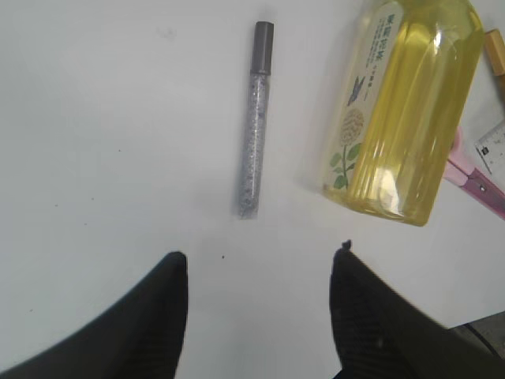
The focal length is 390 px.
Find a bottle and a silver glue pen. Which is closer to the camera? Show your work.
Bottle: pixel (420, 49), depth ≈ 22.2 cm
Silver glue pen: pixel (258, 90), depth ≈ 25.0 cm
Compare the depths: 22.2 < 25.0
Answer: bottle
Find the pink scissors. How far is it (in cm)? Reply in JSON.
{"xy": [461, 173], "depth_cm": 29.4}
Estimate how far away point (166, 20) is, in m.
0.24
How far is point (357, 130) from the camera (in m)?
0.24
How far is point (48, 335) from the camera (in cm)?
25.6
